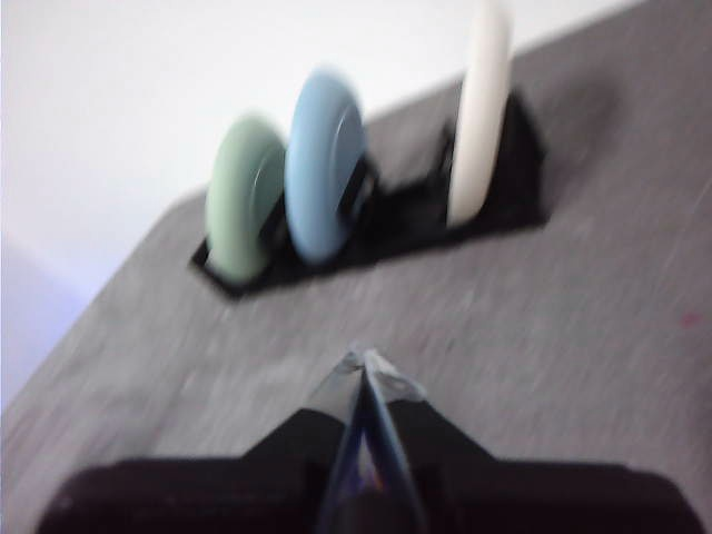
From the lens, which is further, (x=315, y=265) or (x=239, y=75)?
(x=239, y=75)

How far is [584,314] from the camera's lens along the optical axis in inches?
13.83

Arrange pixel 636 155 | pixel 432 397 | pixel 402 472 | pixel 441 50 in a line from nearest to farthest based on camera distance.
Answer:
pixel 402 472 < pixel 432 397 < pixel 636 155 < pixel 441 50

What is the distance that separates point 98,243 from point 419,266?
3.144 ft

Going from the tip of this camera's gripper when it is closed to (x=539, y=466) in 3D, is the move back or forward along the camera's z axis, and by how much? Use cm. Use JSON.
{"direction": "back", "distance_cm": 7.5}

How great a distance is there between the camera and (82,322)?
0.90 metres

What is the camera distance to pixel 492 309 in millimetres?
399

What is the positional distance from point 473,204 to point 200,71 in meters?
0.63

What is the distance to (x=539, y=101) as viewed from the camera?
578mm

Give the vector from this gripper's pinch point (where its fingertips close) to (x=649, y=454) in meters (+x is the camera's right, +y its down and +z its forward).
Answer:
(0.152, 0.075, 0.136)

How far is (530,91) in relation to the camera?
1.989 ft

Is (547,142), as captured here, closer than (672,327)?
No

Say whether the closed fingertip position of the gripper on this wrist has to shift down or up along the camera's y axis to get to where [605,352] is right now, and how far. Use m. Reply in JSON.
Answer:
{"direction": "down", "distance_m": 0.030}

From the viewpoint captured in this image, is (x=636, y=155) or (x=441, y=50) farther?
(x=441, y=50)

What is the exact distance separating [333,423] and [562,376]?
27.5cm

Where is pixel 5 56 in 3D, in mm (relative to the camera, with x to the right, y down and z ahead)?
(-643, -375, 892)

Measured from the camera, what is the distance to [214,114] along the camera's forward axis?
899 mm

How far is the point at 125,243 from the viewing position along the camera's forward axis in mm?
1158

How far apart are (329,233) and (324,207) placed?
0.108ft

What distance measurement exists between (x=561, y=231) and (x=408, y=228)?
158 mm

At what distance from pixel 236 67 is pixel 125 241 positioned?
1.783 feet

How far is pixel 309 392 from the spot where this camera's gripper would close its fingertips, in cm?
32.9

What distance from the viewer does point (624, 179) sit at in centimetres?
42.0

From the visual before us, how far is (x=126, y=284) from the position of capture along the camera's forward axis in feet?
3.01

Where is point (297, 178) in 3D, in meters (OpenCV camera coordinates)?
(-0.059, -0.076, 0.436)

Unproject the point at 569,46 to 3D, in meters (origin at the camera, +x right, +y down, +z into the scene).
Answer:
(0.256, -0.275, 0.633)

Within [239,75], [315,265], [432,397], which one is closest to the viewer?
[432,397]
